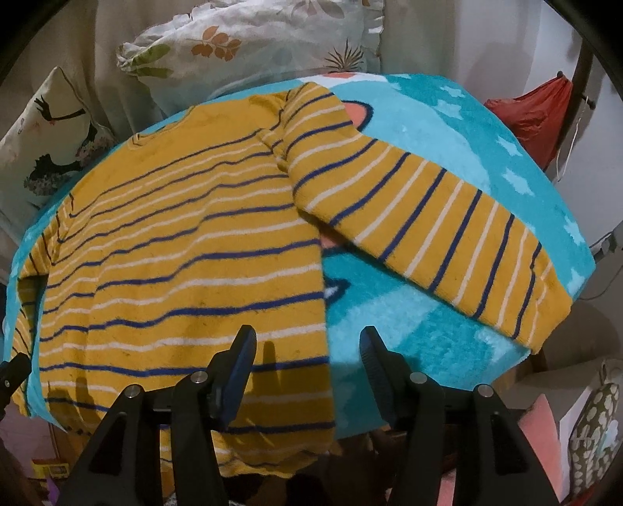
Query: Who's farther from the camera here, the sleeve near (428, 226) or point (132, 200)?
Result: point (132, 200)
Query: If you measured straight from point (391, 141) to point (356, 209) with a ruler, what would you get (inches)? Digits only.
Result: 5
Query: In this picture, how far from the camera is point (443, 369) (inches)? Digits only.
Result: 5
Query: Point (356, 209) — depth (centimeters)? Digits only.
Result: 17
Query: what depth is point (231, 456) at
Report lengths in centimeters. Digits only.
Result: 12
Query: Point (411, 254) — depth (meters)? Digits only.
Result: 0.16
